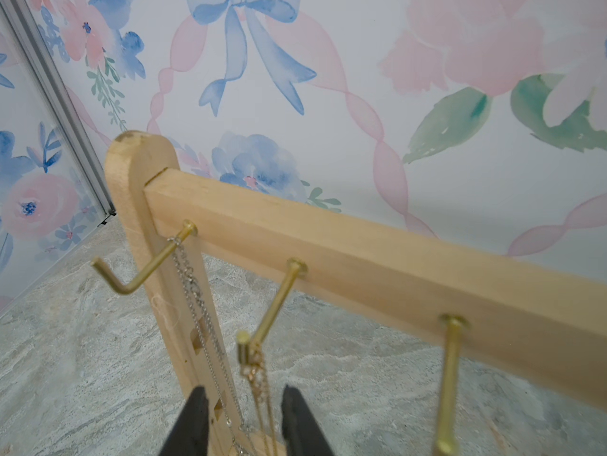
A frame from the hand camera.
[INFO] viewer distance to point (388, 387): 42.2 cm.
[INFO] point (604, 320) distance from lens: 7.5 cm.
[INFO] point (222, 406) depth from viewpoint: 22.7 cm.
